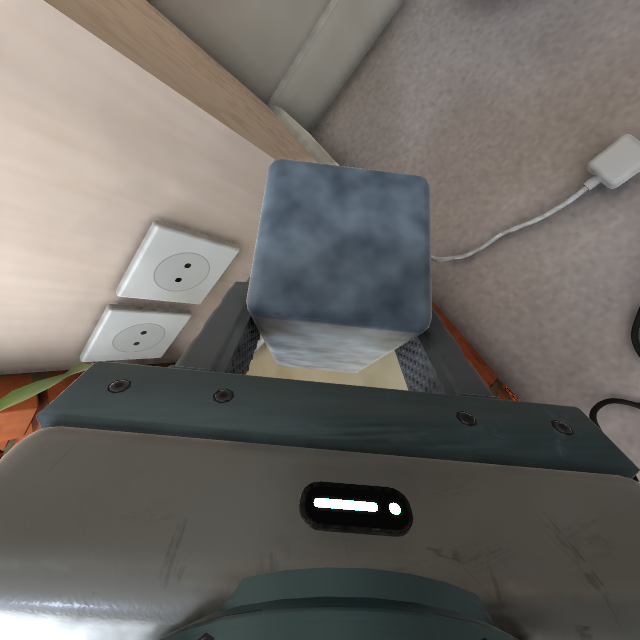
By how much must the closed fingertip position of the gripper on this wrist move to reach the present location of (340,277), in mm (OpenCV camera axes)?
(1, 10, -94)

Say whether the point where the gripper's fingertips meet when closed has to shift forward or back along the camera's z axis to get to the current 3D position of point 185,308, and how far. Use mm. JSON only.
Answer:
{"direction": "forward", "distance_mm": 138}

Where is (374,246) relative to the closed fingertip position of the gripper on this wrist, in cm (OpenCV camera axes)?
(1.5, -0.2, -9.0)

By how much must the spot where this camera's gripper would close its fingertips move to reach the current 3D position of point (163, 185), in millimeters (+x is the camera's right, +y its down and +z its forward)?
(-121, -73, 18)

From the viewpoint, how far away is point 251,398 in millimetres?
72

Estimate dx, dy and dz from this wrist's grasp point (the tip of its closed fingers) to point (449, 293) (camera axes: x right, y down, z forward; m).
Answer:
(0.190, -0.014, 0.257)

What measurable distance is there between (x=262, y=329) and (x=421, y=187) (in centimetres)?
8.9

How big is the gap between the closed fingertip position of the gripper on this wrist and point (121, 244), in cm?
17.2

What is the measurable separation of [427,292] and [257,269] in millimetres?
63

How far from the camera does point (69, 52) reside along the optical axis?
150mm

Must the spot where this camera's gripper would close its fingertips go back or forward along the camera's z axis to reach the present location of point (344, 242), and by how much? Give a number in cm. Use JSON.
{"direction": "back", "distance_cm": 9.0}

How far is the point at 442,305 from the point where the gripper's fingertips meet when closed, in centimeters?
31.9

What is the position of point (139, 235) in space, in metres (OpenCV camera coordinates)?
(-0.145, -0.068, 0.246)

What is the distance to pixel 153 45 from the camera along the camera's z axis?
23.0 centimetres

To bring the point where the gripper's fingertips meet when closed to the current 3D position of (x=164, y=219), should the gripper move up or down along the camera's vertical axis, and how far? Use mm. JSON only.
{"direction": "up", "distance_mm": 55}

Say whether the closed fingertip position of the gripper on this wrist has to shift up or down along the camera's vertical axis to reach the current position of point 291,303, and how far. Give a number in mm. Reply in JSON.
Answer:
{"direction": "down", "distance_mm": 20}

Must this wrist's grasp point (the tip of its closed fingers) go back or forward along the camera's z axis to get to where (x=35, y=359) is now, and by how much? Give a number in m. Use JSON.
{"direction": "forward", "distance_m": 0.084}

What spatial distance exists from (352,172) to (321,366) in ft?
0.46

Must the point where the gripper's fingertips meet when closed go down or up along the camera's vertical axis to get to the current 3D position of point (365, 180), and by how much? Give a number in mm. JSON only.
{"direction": "up", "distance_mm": 31}

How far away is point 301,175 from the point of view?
12.4 centimetres
